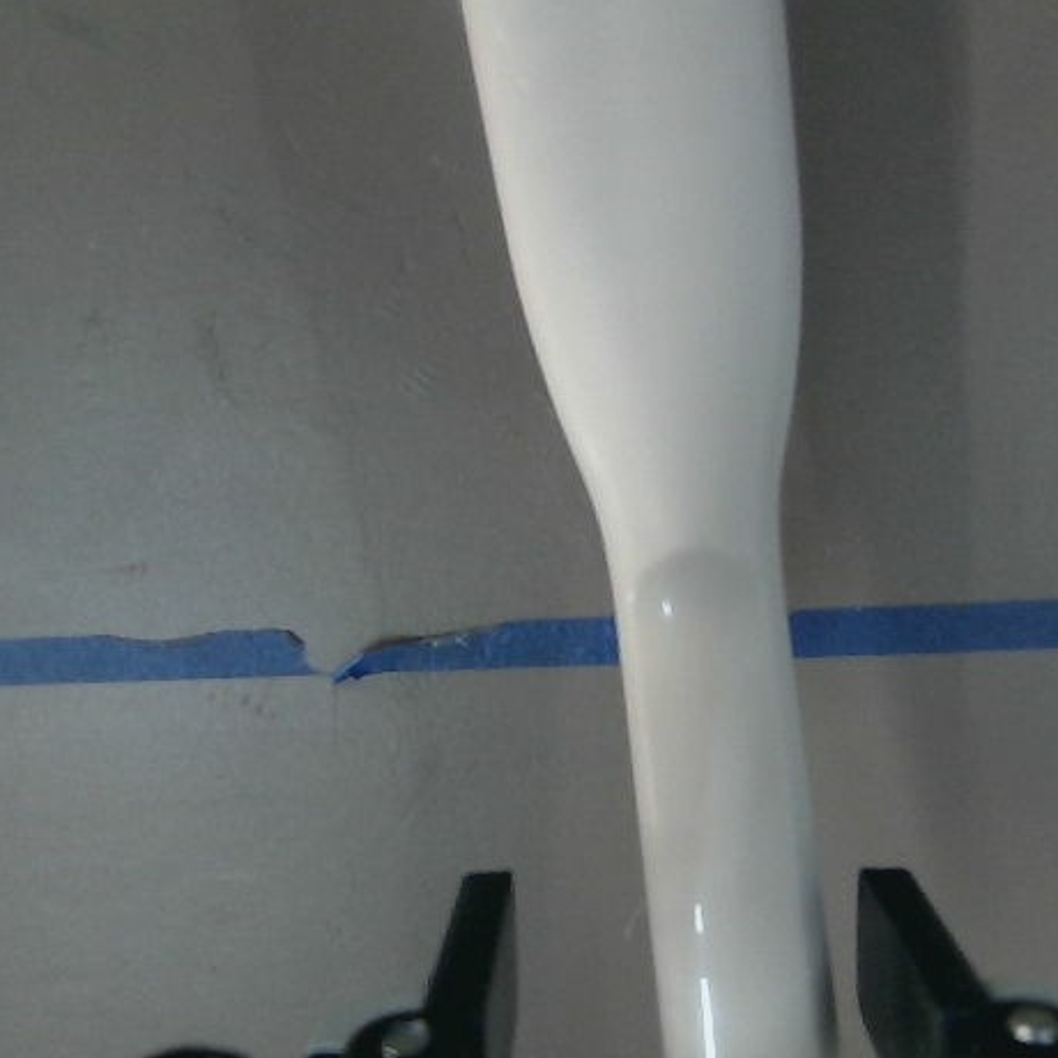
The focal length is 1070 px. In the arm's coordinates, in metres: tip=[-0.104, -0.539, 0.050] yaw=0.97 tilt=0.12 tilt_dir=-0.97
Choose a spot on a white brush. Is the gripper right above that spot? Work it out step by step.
White brush: pixel (635, 106)
Spot straight below the gripper: (687, 931)
Gap right in the image ~ -0.004 m
Gap up in the image ~ 0.116 m
Image right, in the arm's axes = (cos(yaw), sin(yaw)) = (cos(0.97), sin(0.97)) = (0.565, 0.825)
Image up, in the arm's axes = (-sin(yaw), cos(yaw)) = (-0.825, 0.565)
Move = gap right * image right + gap up * image up = -0.004 * (0.565, 0.825) + 0.116 * (-0.825, 0.565) = (-0.098, 0.062) m
Target = tip + move = (-0.104, -0.539) + (-0.098, 0.062) = (-0.202, -0.477) m
Distance to move = sqrt((-0.098)**2 + 0.062**2) = 0.116 m
Lined up (within 0.02 m)? 0.116 >= 0.02, so no
